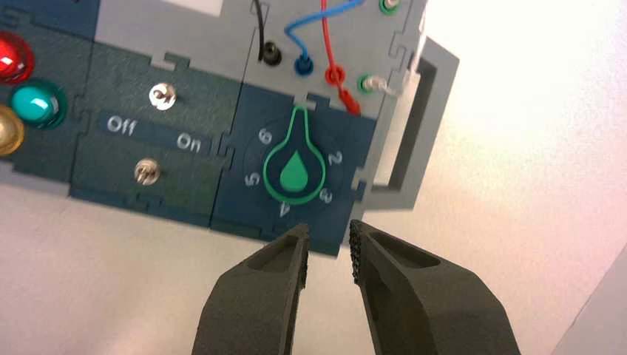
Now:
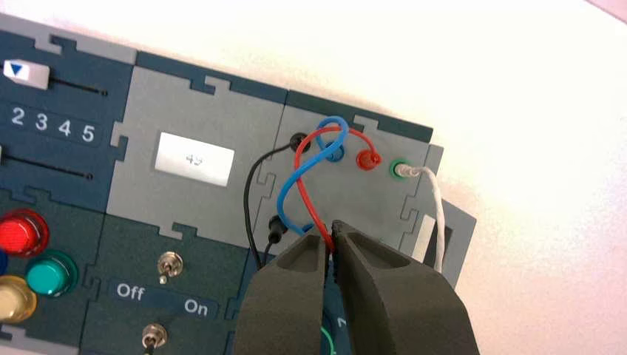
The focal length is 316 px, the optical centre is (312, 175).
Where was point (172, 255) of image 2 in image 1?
[164, 87]
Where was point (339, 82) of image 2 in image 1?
out of view
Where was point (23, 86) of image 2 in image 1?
out of view
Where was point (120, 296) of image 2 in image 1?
[111, 130]
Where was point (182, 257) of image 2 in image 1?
[175, 90]
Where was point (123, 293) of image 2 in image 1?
[114, 127]
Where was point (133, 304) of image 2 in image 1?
[124, 138]
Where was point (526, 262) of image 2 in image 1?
[502, 144]
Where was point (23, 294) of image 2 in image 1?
[8, 126]
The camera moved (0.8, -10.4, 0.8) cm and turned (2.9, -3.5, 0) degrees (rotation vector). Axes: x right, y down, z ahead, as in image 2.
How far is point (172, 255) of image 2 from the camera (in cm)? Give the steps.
Match in image 1: (164, 87)
Lens distortion: small
Without the rotation = (164, 87) rotated by (-2.9, 3.5, 0) degrees = (189, 106)
Shift in y = 106 − 255 = -149 px
Pixels from centre = 106 − 175 = -69 px
Depth = (focal length × move down − pixels from centre × move ahead) ÷ shift = (316 × (-10.4) − (-69) × 0.8) ÷ (-149) = (-3286.4 − (-55.2)) ÷ (-149) = -3231.2 ÷ (-149) = 21.7 cm
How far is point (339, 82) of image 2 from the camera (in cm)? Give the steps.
Match in image 1: out of view, so can't triangulate
Estimated depth ≈ 28.5 cm
